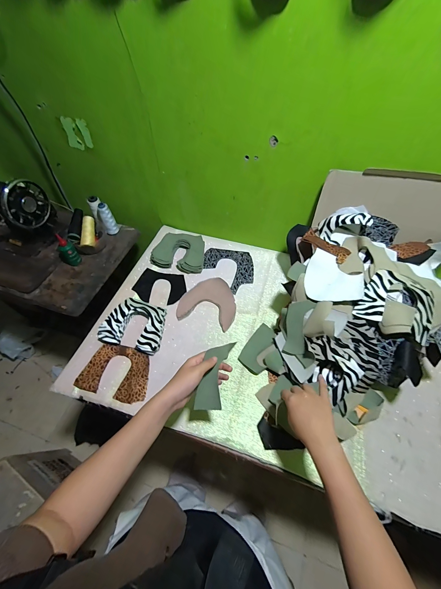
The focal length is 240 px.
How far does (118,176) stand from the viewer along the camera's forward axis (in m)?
0.806

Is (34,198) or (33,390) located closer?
(34,198)

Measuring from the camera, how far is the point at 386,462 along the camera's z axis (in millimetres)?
492

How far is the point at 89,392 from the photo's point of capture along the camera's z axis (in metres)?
0.578

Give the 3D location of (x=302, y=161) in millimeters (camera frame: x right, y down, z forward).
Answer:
(200, -322, 590)

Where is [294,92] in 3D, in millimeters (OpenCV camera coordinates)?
(148, -404, 487)

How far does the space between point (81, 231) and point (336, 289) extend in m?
0.778

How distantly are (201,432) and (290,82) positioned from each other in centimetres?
73.9

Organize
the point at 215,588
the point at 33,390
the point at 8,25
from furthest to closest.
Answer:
the point at 33,390 > the point at 8,25 > the point at 215,588

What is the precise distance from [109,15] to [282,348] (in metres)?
0.784

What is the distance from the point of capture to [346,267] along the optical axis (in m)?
0.559

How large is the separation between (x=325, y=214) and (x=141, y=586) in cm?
70.3

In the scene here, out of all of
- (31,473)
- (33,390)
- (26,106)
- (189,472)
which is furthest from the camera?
(33,390)

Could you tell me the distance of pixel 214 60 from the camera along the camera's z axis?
487 mm

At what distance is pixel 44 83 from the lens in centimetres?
62.4

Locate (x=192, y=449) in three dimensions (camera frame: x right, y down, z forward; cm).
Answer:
(-12.9, 70.4, 110.4)

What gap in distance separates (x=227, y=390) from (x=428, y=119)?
0.685 m

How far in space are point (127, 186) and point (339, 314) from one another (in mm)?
773

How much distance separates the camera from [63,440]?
1.117 meters

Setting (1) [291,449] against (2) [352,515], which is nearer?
(2) [352,515]

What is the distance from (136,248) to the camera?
109.9cm

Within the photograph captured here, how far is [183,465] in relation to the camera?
1.076 m

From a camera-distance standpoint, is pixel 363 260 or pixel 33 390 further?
pixel 33 390
